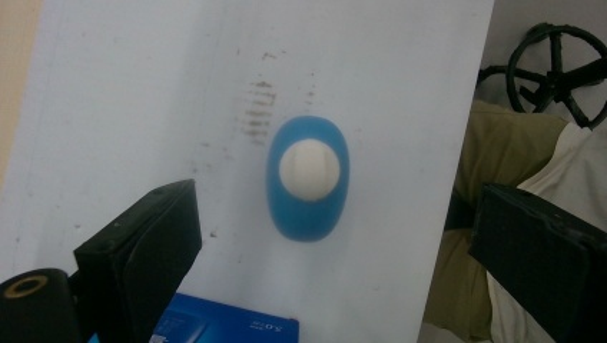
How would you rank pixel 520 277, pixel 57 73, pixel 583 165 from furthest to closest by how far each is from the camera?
pixel 583 165
pixel 57 73
pixel 520 277

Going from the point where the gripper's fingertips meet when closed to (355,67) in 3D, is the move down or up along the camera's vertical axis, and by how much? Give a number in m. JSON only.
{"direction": "up", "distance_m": 0.127}

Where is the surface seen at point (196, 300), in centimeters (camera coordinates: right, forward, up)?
(-12.0, 34.5, -14.4)

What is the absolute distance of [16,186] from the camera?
1.156ft

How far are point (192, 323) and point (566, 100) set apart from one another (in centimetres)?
113.0

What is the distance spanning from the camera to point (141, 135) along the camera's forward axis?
35.3cm

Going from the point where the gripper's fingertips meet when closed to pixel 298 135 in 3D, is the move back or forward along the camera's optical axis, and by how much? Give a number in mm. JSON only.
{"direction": "forward", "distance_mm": 62}

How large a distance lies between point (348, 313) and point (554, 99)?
97.3cm

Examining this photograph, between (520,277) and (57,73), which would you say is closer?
(520,277)

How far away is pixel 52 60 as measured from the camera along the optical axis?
13.83 inches

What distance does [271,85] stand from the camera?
355 millimetres

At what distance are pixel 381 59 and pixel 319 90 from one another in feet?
0.262

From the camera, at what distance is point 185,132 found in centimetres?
35.3

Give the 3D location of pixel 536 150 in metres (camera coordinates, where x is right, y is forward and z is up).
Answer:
(0.349, 0.463, 0.032)

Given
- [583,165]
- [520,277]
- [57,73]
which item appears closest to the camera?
[520,277]

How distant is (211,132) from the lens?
35.4 cm

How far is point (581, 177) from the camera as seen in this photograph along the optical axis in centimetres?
41.5

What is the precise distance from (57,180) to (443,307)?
569 millimetres

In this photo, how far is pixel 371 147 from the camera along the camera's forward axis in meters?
0.357

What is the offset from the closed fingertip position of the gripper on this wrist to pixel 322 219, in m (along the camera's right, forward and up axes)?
(0.002, 0.077, -0.022)

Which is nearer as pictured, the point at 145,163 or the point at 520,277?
the point at 520,277

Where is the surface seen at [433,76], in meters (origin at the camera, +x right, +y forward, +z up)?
(0.149, 0.358, 0.111)

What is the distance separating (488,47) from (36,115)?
117.2 cm

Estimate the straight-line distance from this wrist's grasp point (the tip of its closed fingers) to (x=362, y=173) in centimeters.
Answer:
25.1

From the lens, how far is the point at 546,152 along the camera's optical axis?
18.15 inches

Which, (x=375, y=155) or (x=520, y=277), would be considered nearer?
(x=520, y=277)

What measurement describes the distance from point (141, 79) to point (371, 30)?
270 mm
